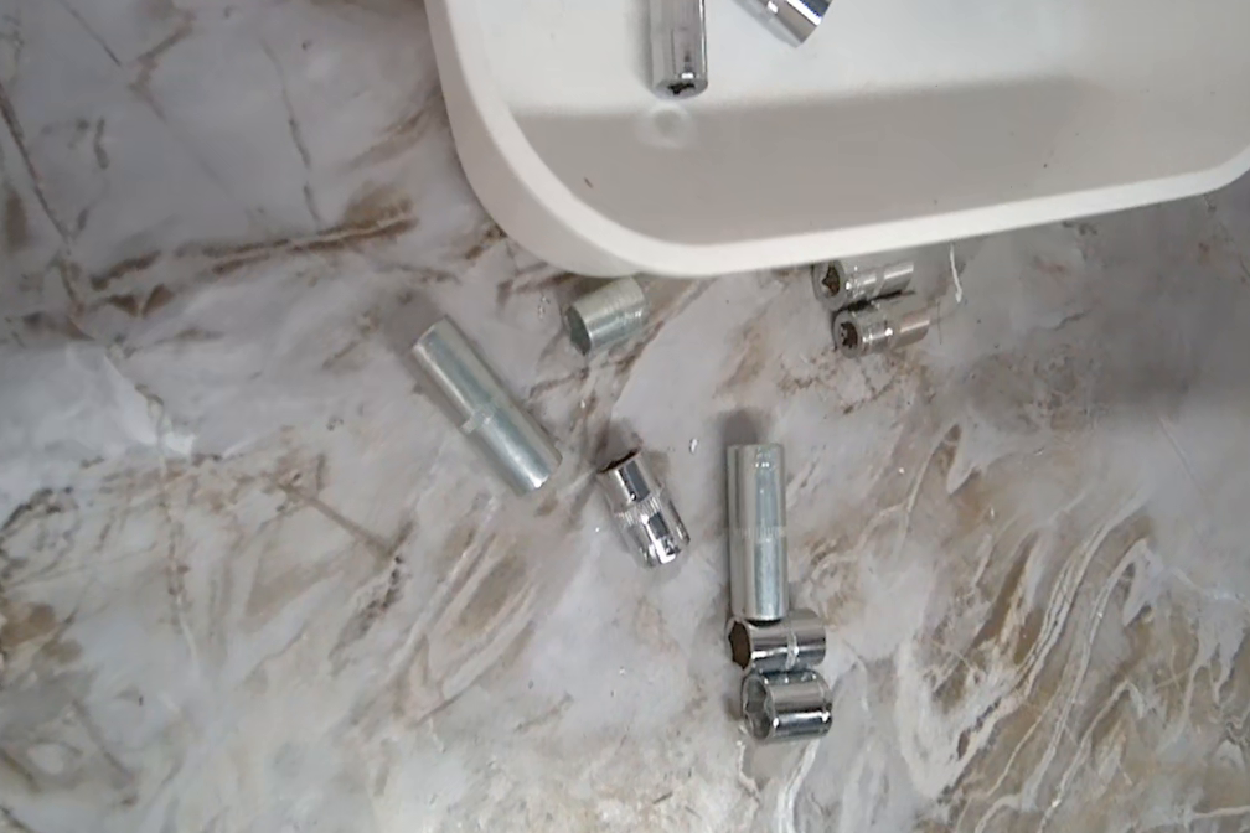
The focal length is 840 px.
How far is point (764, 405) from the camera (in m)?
0.26
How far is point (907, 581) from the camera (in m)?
0.27
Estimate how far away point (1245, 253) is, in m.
0.32
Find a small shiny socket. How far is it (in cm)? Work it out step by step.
Pixel: (514, 440)
Edges: (423, 334), (545, 483)
Size in pixels = sqrt((545 - 423)^2 + (483 - 334)^2) = 193 px
Real size: about 4.7 cm
Depth = focal length * real size / size in pixels = 840 * 4.7 / 193 = 20.5 cm
